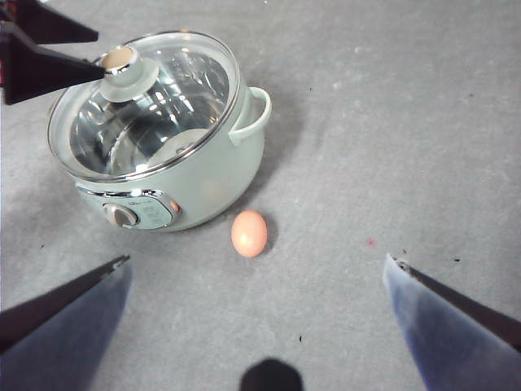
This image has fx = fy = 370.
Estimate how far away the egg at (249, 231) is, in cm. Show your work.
True span ≈ 5.6 cm
Edge pixels: (249, 210), (249, 257)
Apparent span = 257 - 210 = 47 px
Depth = focal length · true span / apparent span = 370 · 5.6 / 47 = 44.1 cm
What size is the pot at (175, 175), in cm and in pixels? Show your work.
True span ≈ 23.0 cm
Edge pixels: (88, 200), (239, 68)
Apparent span = √((239 - 88)² + (200 - 68)²) = 201 px
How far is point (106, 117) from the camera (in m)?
0.50
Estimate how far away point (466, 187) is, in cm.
43.3
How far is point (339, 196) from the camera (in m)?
0.47
